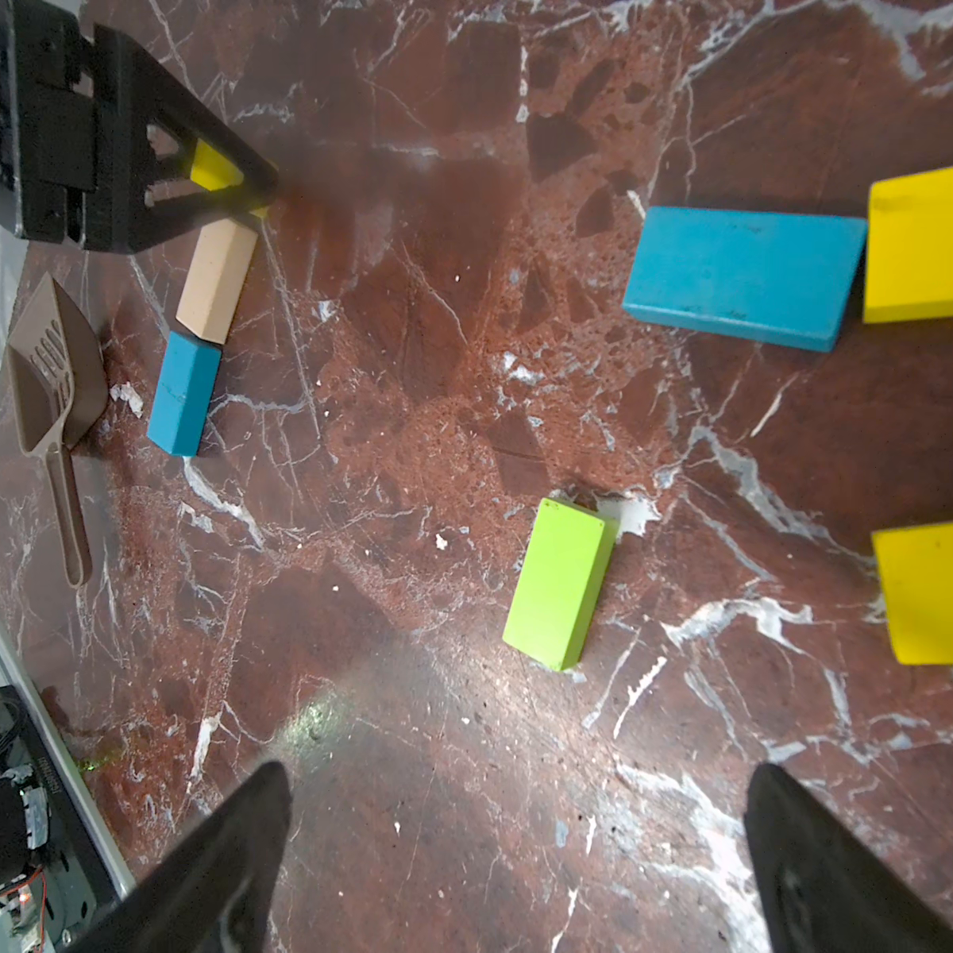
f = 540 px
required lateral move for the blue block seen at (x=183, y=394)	Left.
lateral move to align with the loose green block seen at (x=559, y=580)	Right: 0.013 m.
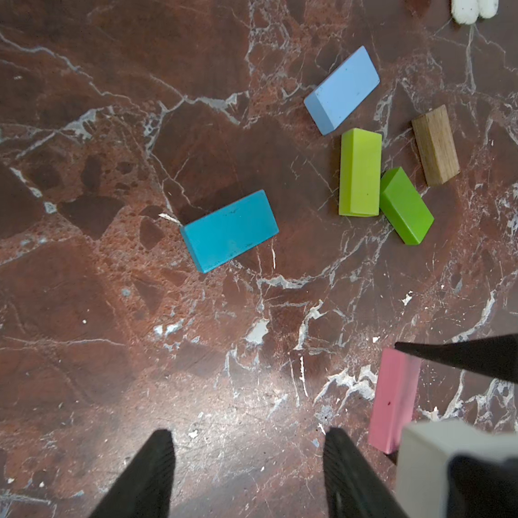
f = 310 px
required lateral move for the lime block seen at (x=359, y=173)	Right.
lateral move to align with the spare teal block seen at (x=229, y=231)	Left: 0.013 m.
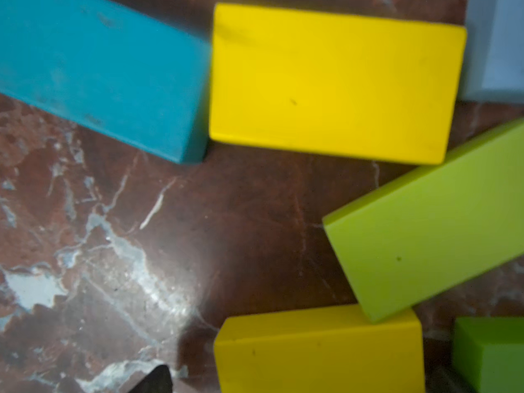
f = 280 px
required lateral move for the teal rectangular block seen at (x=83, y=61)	Left.
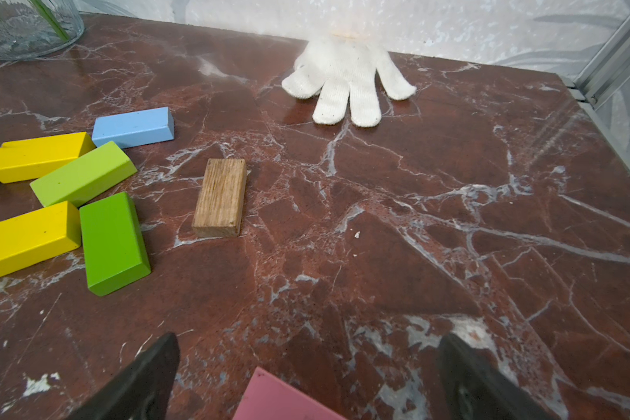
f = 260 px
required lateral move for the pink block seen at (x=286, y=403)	Left.
